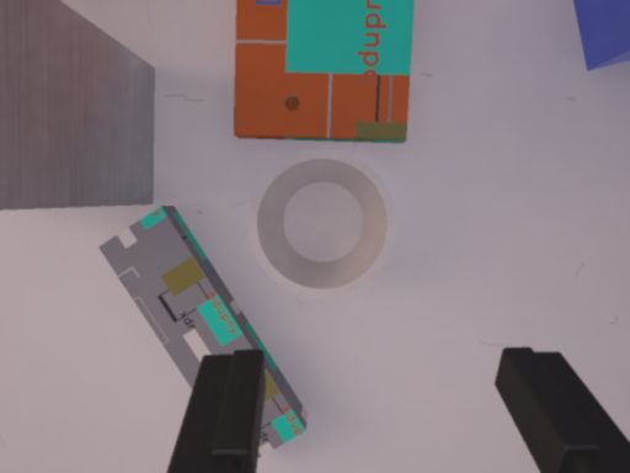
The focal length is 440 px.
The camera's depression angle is 84°.
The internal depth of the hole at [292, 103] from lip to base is 0.4 centimeters.
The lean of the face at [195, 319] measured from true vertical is 90°.
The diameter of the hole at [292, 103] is 0.5 centimeters.
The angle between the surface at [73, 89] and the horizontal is 90°.
